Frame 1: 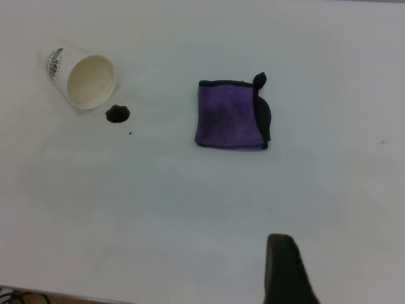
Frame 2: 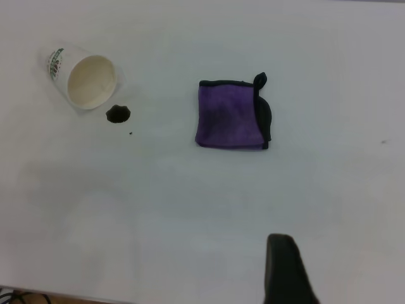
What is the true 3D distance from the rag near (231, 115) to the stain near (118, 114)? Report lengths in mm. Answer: 179
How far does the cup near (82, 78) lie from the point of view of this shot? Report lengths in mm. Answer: 620
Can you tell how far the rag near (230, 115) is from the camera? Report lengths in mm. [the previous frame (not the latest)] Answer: 585
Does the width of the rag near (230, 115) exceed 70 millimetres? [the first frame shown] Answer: Yep
